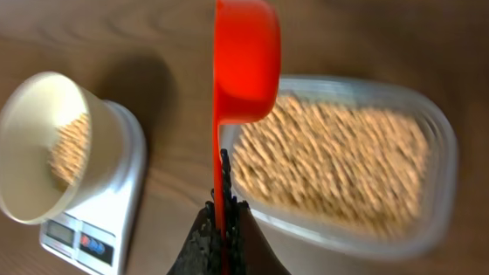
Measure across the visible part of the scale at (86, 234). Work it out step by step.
Physical span: about 20.2 cm
Opposite edges: (74, 265), (142, 132)
Span in the image = sqrt((142 - 74)^2 + (265 - 132)^2) = 149 px
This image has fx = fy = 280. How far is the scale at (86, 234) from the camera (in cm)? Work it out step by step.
Depth = focal length * physical span / span in the image = 280 * 20.2 / 149 = 38.0 cm
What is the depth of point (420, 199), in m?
0.19
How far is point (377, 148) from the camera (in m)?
0.21
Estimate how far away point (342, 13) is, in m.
0.30
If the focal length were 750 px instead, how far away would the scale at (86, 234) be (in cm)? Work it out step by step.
Depth = focal length * physical span / span in the image = 750 * 20.2 / 149 = 101.7 cm
